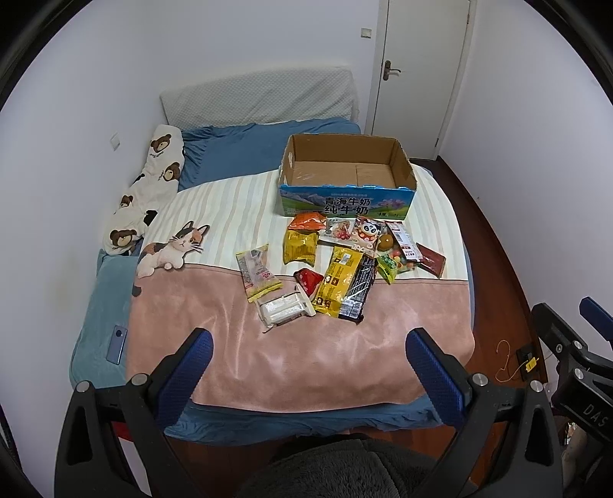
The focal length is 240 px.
**Question:** Tell me the distance between the camera and the spot at (236, 169). [inches] Answer in JSON.
**Answer:** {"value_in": 50.6}

**Question:** Camera-wise, the spot at (233, 165) or the spot at (346, 367), which is closer? Answer in JSON.
**Answer:** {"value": "spot at (346, 367)"}

**Question:** Distance, the spot at (479, 347) to the spot at (476, 348)? [inches] Answer in JSON.
**Answer:** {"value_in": 1.3}

**Question:** distance from the spot at (246, 209) to the spot at (346, 367)? [inches] Answer in JSON.
**Answer:** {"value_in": 18.7}

**Question:** Is the spot at (470, 158) nearer than 40 inches to the camera or not? Answer in JSON.
**Answer:** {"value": false}

**Question:** distance from camera to the spot at (479, 347)? [inches] Answer in JSON.
**Answer:** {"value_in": 43.8}

**Question:** Camera-to-spot at (476, 348) range? [inches] Answer in JSON.
**Answer:** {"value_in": 43.8}

**Question:** Work out how far the spot at (470, 158) is from the spot at (233, 165). [inches] Answer in JSON.
**Answer:** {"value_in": 79.6}

